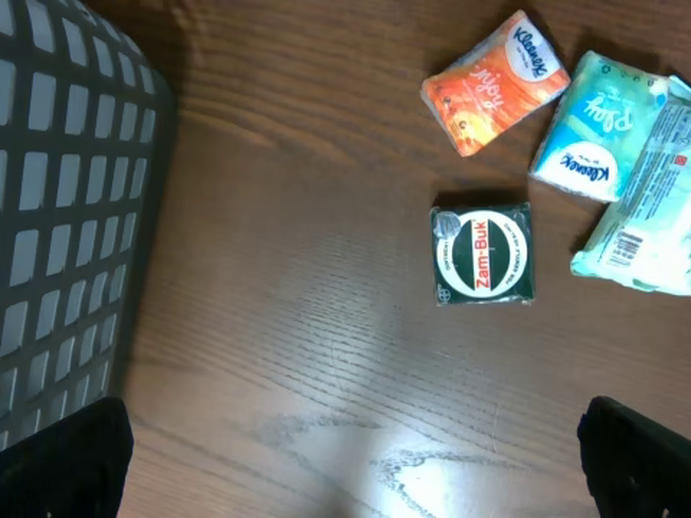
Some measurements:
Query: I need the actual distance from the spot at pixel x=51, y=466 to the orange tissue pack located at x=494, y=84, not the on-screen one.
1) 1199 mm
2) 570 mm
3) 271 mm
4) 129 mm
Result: 3)
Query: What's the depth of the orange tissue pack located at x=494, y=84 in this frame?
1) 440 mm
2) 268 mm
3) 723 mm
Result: 2)
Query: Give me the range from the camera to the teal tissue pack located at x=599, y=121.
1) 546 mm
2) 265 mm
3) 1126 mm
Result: 2)
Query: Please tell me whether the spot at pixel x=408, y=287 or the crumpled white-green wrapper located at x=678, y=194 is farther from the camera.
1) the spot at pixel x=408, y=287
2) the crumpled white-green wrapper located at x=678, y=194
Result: 1)
